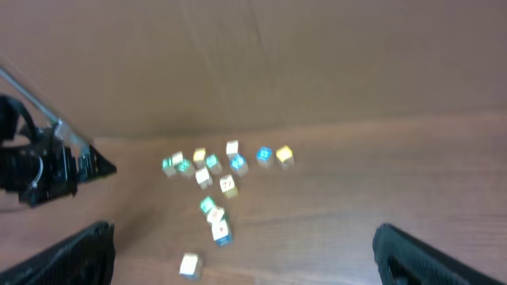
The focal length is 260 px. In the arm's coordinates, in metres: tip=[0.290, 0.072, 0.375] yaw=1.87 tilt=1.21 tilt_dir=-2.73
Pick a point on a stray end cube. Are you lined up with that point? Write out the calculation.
Stray end cube: at (191, 267)
Where the gripper would land, going straight down: below the picture
Offset right in the picture: about -0.220 m
Offset up in the picture: about 0.117 m
Picture right, in the arm's axes = (cos(yaw), sin(yaw)) = (cos(1.87), sin(1.87)) = (-0.295, 0.956)
Picture up, in the arm's axes = (-sin(yaw), cos(yaw)) = (-0.956, -0.295)
Move = offset right * picture right + offset up * picture up = -0.220 * (-0.295, 0.956) + 0.117 * (-0.956, -0.295) = (-0.047, -0.245) m
Goal = tip + move = (0.290, 0.072) + (-0.047, -0.245) = (0.243, -0.173) m
Distance to move = sqrt((-0.047)^2 + (-0.245)^2) = 0.249 m
Lined up (within 0.02 m)? 0.249 >= 0.02, so no
